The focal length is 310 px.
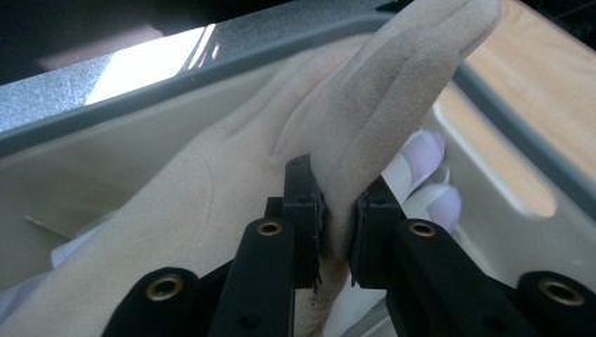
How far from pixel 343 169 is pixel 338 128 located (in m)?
0.01

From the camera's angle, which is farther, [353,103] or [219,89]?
[219,89]

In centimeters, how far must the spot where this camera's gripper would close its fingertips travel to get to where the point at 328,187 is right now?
3.1

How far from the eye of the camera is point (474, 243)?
0.19 meters

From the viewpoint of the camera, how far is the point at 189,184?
100 mm

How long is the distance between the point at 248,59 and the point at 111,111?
0.246 ft

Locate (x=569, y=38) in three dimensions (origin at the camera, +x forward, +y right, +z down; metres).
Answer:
(0.289, 0.259, -0.123)

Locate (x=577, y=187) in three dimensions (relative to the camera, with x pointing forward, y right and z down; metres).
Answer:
(0.125, 0.116, 0.008)

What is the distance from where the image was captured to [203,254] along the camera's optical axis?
9.2cm

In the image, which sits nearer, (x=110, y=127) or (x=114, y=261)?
(x=114, y=261)

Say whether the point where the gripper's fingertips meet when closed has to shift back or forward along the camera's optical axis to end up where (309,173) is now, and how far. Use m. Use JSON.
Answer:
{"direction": "back", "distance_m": 0.024}

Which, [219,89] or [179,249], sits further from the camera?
[219,89]

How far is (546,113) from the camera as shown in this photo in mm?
248

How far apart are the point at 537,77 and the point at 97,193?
356 mm

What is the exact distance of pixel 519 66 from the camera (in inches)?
10.76

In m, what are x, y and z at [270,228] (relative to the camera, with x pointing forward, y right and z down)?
(0.070, -0.006, 0.014)

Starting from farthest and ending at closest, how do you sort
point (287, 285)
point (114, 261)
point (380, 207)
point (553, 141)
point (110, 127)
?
point (553, 141), point (110, 127), point (114, 261), point (380, 207), point (287, 285)

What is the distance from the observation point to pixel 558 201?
13.3cm

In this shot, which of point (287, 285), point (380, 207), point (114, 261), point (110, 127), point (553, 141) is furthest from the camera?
point (553, 141)

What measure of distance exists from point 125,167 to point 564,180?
0.22 meters

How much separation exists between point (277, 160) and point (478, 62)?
0.26 metres

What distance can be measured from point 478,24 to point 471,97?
0.10 m

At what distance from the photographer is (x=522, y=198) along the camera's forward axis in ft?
0.50

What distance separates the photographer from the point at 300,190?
79 millimetres

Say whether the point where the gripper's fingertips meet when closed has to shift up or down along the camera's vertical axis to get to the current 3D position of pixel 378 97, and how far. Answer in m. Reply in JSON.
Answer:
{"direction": "up", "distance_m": 0.024}

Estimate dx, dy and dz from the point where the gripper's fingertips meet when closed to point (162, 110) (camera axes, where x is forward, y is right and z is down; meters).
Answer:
(0.053, -0.082, -0.038)

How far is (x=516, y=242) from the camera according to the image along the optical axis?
160 millimetres
